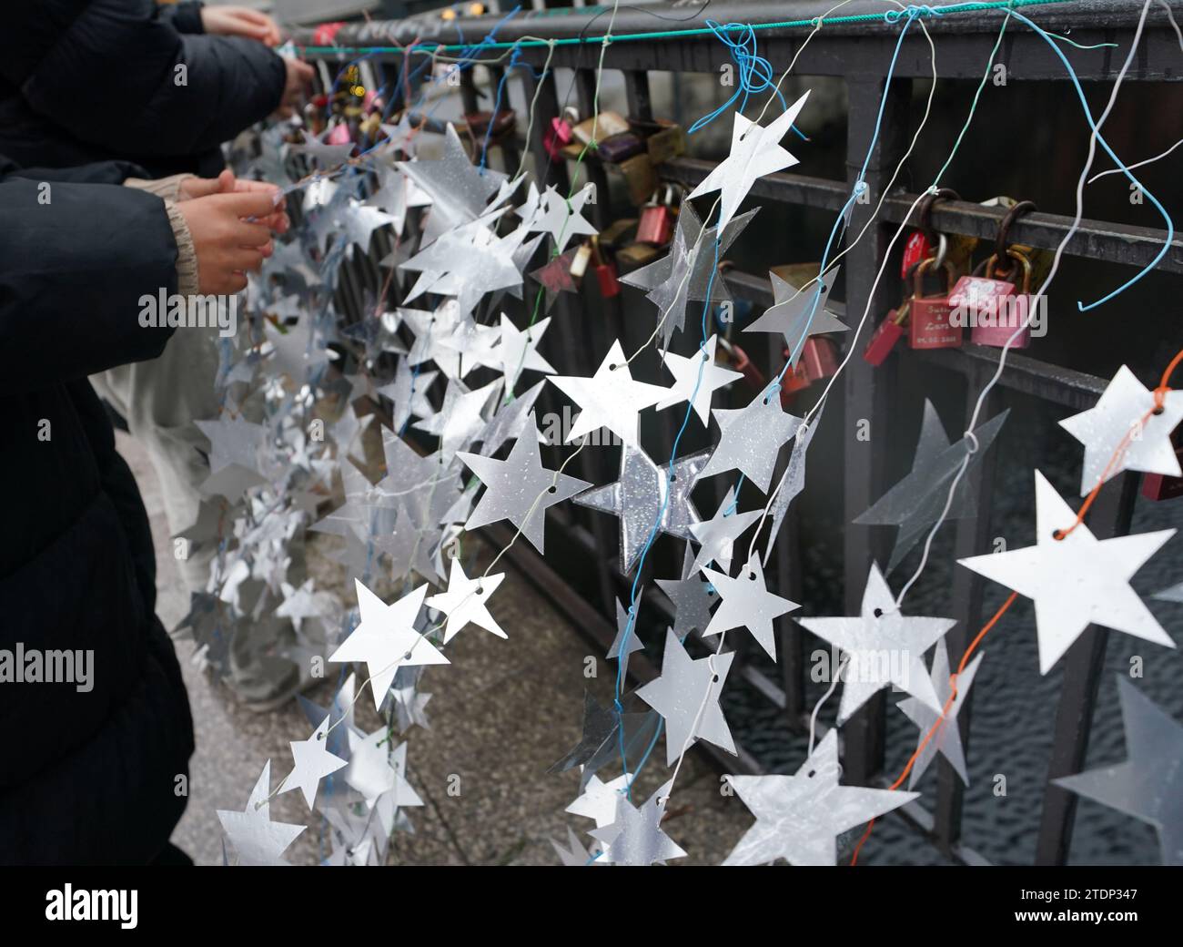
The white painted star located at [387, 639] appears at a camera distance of 77.3 cm.
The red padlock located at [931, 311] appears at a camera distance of 80.3 cm.
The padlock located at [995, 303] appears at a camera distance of 75.6 cm.
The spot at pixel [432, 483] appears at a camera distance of 90.8 cm.
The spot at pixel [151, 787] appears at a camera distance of 100.9 cm.
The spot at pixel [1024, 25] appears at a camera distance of 70.4 cm.
